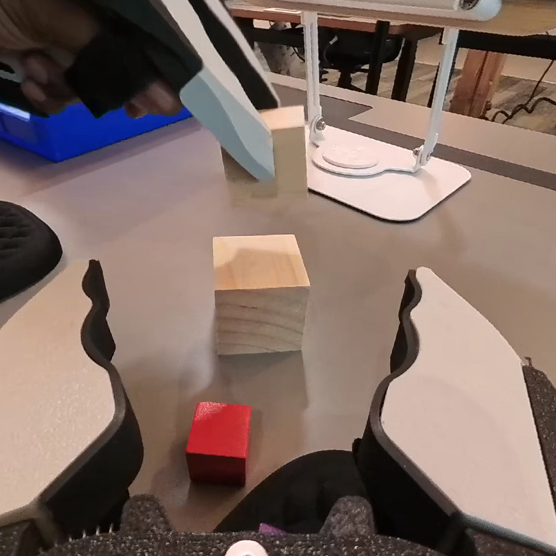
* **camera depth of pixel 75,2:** 0.143 m.
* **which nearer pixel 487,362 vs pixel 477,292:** Pixel 487,362.
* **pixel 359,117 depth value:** 0.608 m.
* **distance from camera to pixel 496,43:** 1.747 m.
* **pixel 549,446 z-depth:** 0.071 m.
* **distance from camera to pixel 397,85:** 2.049 m.
